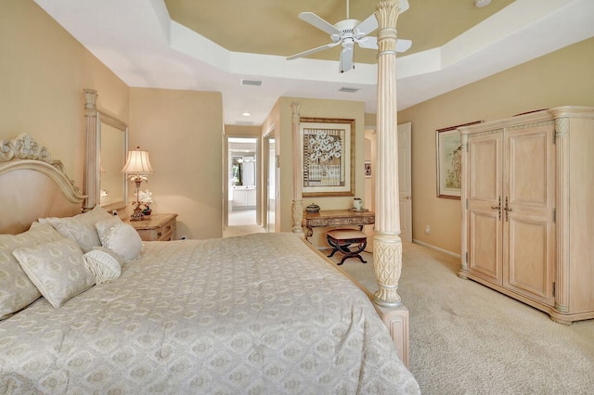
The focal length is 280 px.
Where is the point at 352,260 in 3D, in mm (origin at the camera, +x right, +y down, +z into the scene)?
(846, 960, 4305)

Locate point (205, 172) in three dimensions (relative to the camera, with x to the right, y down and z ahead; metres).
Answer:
(-1.39, -0.39, 4.27)

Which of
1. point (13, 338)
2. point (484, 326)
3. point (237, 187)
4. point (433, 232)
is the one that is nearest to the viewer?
point (13, 338)

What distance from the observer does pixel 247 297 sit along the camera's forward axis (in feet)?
4.48

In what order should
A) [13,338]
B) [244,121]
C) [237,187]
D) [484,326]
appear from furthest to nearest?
[237,187] → [244,121] → [484,326] → [13,338]

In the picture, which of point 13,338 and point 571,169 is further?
point 571,169

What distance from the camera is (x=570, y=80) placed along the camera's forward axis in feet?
9.56

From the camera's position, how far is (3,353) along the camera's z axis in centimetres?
100

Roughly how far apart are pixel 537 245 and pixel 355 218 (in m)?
2.13

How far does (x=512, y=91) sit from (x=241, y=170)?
881 centimetres

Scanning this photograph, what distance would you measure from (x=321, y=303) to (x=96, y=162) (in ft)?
8.75

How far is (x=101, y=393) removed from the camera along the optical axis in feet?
3.35

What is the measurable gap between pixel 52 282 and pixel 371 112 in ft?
18.3

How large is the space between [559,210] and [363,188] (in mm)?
2780

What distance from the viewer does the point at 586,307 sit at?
2441mm

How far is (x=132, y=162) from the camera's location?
3428 millimetres

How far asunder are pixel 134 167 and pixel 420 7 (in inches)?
141

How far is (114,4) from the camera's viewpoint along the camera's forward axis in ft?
7.11

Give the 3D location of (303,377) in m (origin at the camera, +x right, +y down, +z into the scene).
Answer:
(0.02, 0.75, 1.16)

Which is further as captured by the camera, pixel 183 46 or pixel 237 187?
pixel 237 187

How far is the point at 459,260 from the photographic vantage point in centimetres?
420

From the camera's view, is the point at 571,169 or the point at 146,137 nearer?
the point at 571,169

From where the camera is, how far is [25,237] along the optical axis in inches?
58.2
